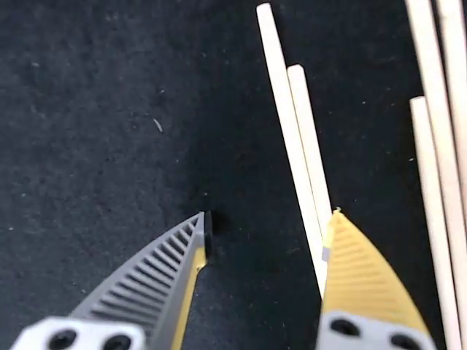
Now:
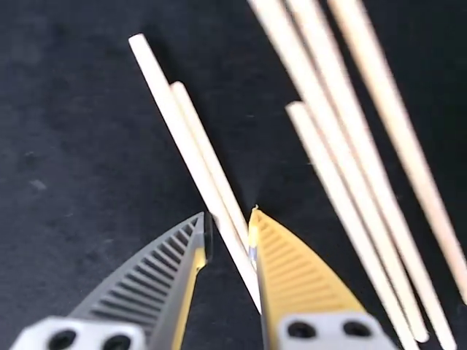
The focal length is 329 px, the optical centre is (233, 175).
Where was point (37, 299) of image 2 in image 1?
[96, 251]
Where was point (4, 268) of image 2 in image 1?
[73, 213]
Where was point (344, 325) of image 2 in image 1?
on the gripper
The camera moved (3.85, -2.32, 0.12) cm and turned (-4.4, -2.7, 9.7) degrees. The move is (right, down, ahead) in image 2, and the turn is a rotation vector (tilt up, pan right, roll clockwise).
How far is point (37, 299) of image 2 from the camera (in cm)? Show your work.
In image 1: (96, 251)
Lens distortion: small
Without the rotation = (96, 251) rotated by (4.4, 2.7, -9.7) degrees = (128, 244)
Shift in x = 128 - 37 = 91 px
Pixels from centre = 128 - 233 = -105 px
Depth = (focal length · move right - pixels from centre · move ahead) / shift = (329 · 3.85 - (-105) · 0.12) / 91 = (1266.65 - (-12.6)) / 91 = 1279.25 / 91 = 14.1 cm
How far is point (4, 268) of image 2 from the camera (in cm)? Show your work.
In image 1: (73, 213)
Lens distortion: small
Without the rotation = (73, 213) rotated by (4.4, 2.7, -9.7) degrees = (99, 211)
Shift in x = 99 - 4 = 95 px
Pixels from centre = 99 - 233 = -134 px
Depth = (focal length · move right - pixels from centre · move ahead) / shift = (329 · 3.85 - (-134) · 0.12) / 95 = (1266.65 - (-16.08)) / 95 = 1282.73 / 95 = 13.5 cm
